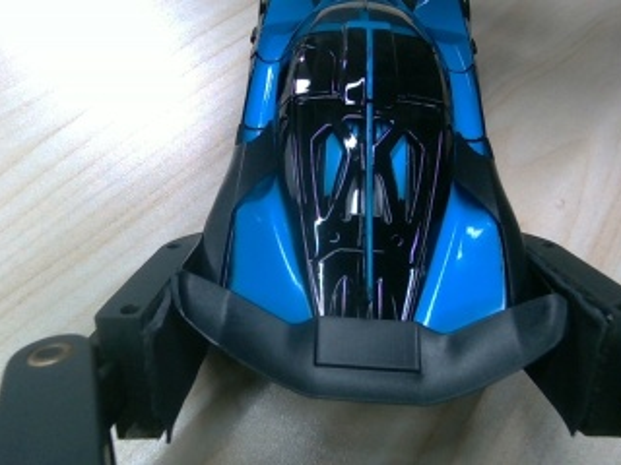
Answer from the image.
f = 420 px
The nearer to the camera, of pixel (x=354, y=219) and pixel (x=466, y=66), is pixel (x=354, y=219).
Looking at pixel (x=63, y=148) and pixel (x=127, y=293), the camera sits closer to pixel (x=127, y=293).
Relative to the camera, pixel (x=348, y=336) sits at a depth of 68 millimetres.
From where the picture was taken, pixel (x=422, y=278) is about 73 millimetres away.
